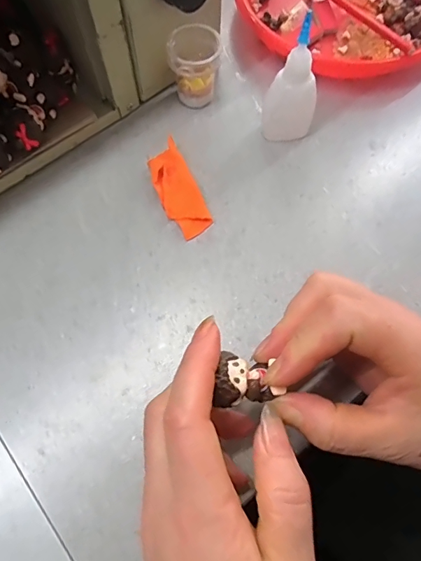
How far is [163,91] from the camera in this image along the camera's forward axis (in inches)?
13.07

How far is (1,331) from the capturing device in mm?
256

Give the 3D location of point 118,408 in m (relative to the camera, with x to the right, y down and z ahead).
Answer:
(-0.053, 0.074, 0.242)

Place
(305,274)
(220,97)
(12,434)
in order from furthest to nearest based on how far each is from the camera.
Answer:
1. (220,97)
2. (305,274)
3. (12,434)

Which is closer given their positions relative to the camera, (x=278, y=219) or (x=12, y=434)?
(x=12, y=434)

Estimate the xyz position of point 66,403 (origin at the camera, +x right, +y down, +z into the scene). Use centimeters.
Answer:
(-8.3, 7.1, 24.2)

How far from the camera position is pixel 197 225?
0.284 metres

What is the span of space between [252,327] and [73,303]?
11.3 centimetres

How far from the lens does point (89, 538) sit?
21.7 cm

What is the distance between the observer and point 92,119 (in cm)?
30.5

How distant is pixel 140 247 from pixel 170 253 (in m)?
0.021

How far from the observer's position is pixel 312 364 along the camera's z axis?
0.590 ft

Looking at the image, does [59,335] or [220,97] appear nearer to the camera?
[59,335]

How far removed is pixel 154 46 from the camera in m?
0.297

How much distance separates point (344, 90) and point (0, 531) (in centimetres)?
37.2

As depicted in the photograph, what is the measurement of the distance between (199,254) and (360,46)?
234 mm

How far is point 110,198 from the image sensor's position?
294 mm

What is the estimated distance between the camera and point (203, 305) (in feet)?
0.875

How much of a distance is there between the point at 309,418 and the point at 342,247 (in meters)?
0.136

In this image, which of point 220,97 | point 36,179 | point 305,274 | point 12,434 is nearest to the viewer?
point 12,434

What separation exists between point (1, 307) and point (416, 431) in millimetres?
238

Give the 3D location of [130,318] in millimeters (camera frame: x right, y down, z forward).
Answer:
(-50, 24, 263)

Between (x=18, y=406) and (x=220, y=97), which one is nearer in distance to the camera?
(x=18, y=406)
